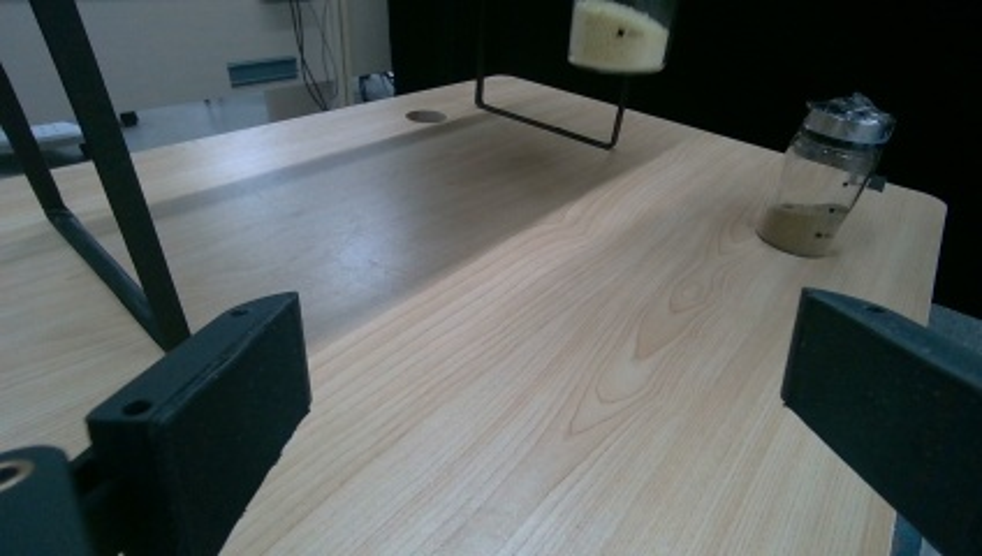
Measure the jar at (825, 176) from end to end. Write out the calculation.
Real size: about 13.4 cm
Opposite edges: (795, 254), (858, 94)
Apparent size = sqrt((858 - 795)^2 + (254 - 94)^2) = 172 px
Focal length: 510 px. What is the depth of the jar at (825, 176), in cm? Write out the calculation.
Depth = focal length * real size / apparent size = 510 * 13.4 / 172 = 39.7 cm
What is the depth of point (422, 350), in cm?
30.3
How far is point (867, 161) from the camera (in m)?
0.393
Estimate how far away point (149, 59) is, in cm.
136.2
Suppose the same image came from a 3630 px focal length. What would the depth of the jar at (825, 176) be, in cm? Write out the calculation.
Depth = focal length * real size / apparent size = 3630 * 13.4 / 172 = 282.8 cm
